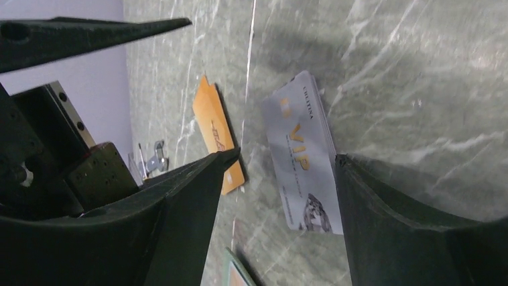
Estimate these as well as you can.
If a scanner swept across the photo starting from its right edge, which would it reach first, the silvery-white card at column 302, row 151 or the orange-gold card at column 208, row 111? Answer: the silvery-white card
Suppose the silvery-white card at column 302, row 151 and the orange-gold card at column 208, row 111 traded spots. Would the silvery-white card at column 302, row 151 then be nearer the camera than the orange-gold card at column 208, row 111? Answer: no
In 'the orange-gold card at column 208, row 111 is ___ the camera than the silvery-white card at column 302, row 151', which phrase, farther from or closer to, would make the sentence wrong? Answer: closer to
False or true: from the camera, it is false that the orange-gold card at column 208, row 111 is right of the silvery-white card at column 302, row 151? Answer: true
